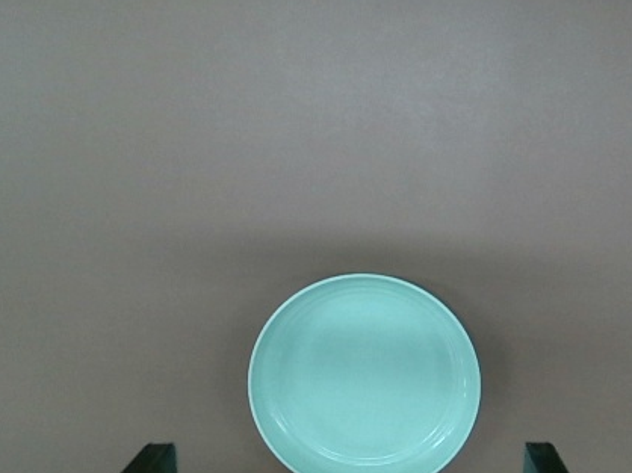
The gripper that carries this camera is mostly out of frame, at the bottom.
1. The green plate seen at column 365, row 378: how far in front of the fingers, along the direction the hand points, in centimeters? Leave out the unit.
34.7
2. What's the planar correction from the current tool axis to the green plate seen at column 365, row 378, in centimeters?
left by 1.1, down by 9.6
